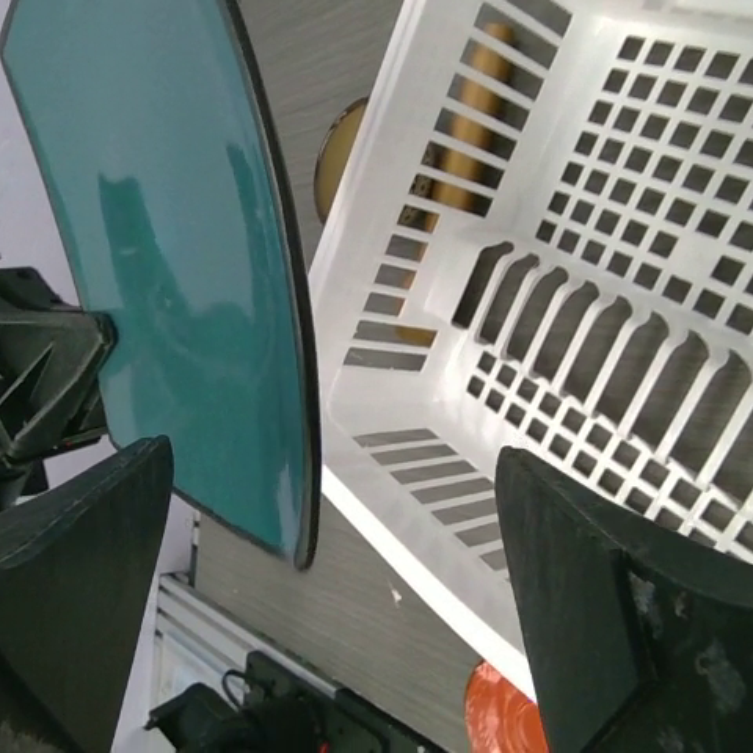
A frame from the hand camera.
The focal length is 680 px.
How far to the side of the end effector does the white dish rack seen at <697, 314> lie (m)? 0.201 m right
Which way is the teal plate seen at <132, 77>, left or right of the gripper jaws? left
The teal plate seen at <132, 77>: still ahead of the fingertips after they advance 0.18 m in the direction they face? no
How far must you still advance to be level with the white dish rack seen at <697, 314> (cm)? about 18.7 cm
